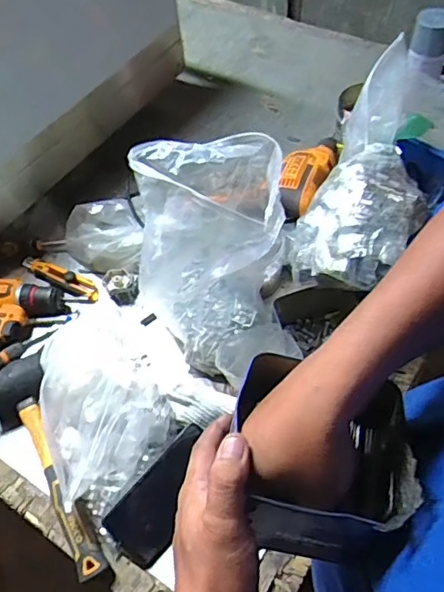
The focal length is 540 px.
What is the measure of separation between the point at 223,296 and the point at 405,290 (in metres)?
0.497

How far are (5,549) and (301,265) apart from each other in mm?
1142

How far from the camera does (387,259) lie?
689mm

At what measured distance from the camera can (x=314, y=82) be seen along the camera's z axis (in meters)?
1.291

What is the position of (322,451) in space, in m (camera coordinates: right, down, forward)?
(0.061, 0.094, 0.323)

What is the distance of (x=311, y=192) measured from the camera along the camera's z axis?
831mm

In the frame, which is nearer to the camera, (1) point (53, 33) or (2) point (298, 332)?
(2) point (298, 332)

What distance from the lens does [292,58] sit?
1.345 metres

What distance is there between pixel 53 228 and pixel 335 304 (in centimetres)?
53.7

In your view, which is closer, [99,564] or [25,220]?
[99,564]

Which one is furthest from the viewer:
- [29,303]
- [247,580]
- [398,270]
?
[29,303]

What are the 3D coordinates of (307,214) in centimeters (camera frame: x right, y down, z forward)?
(12.2, -11.6, 77.2)

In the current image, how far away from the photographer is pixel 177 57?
1.189 meters

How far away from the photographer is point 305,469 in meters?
0.327

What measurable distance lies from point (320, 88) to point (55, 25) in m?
0.618

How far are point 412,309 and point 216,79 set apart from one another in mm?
1068

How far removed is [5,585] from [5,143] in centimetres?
112.7

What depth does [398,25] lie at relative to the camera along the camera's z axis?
6.367 ft

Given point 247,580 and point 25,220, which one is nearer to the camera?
point 247,580

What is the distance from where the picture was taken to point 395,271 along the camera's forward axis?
35.8 centimetres

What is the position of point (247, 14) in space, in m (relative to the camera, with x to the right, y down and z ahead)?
(0.068, -0.743, 1.449)

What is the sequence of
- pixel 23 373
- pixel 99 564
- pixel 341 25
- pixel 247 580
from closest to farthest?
1. pixel 247 580
2. pixel 99 564
3. pixel 23 373
4. pixel 341 25

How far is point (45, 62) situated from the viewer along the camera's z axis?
1.300m
